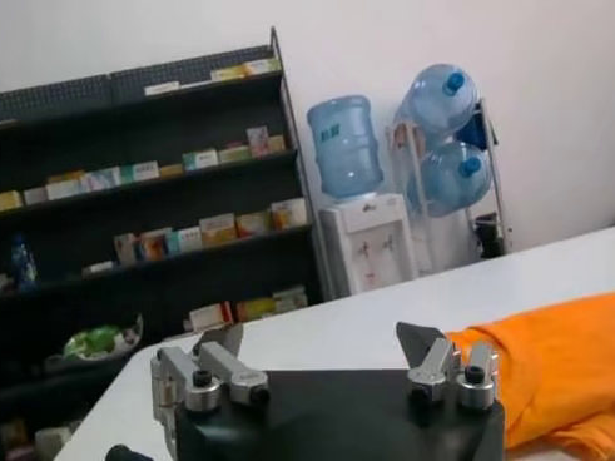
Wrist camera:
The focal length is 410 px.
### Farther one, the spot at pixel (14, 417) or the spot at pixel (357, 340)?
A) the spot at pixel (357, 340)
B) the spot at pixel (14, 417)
B)

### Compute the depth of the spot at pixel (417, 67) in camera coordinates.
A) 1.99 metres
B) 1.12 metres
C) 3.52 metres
A)

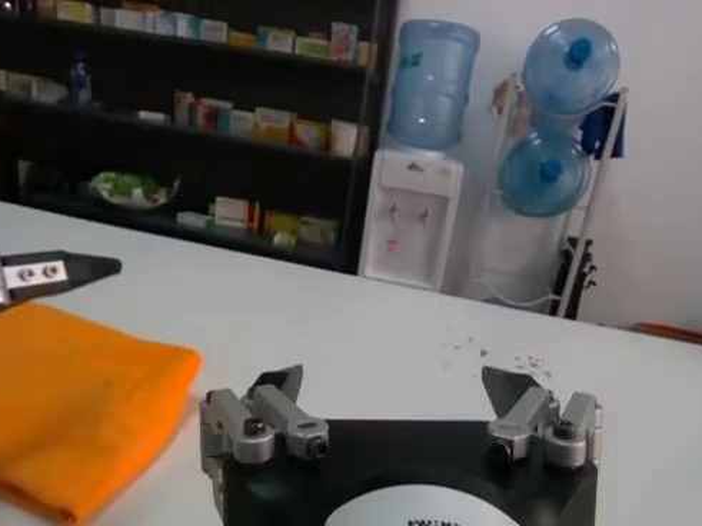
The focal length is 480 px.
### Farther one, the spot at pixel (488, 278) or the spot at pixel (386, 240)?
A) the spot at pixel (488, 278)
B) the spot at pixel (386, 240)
A)

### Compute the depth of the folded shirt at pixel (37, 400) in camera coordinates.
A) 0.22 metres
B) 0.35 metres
B)

